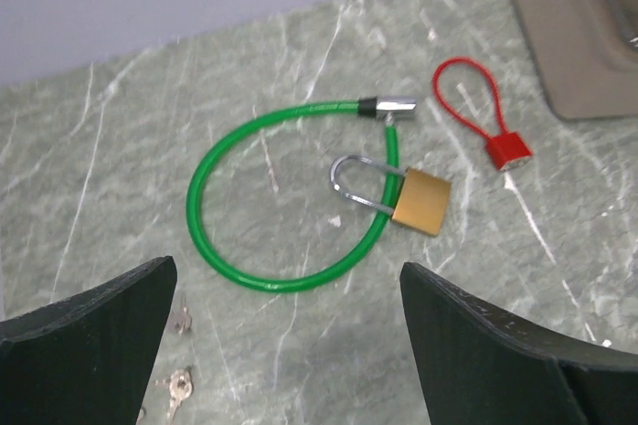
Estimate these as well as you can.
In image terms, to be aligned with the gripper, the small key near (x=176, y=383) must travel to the right.
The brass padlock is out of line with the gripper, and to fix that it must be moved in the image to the left.
